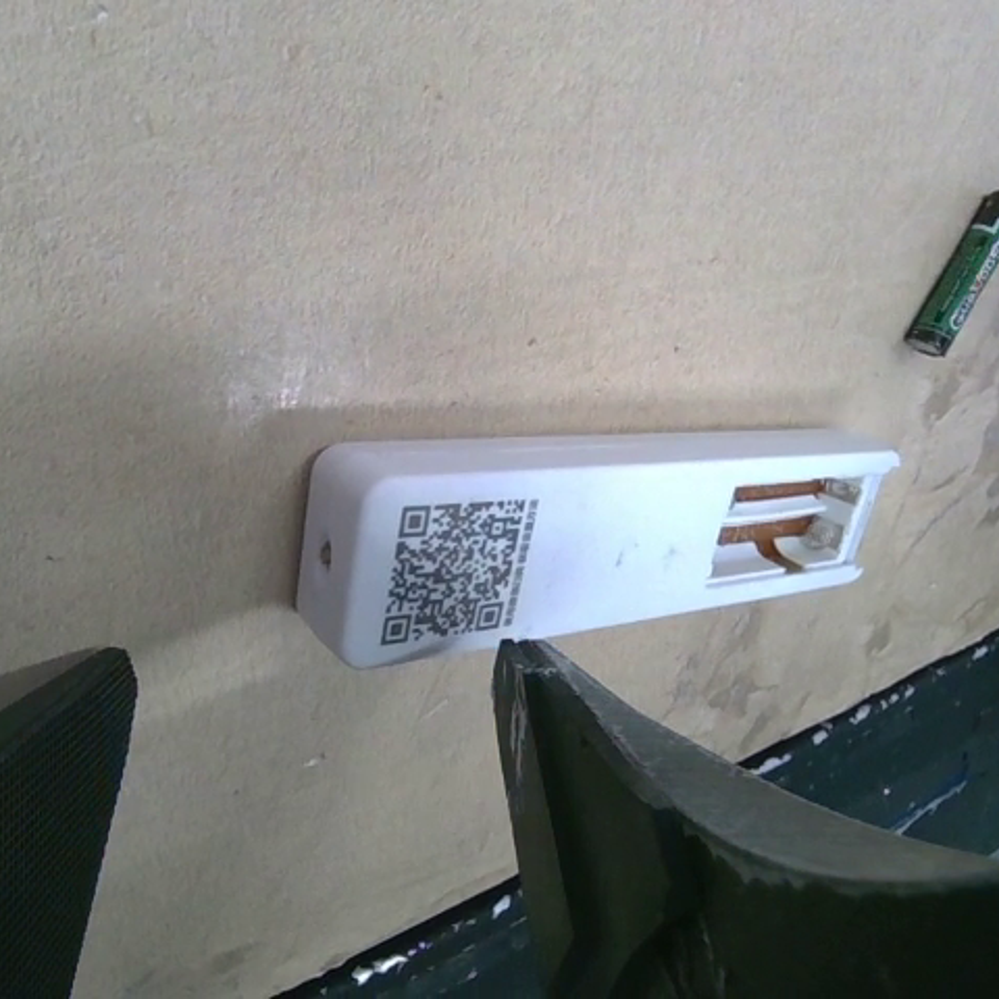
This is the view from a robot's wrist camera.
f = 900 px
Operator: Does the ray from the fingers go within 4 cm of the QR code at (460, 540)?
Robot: Yes.
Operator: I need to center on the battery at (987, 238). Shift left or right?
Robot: Right.
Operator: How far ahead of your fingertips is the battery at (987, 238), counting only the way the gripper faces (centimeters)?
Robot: 12 cm.
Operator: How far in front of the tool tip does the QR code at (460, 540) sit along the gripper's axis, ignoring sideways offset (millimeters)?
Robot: 16 mm.
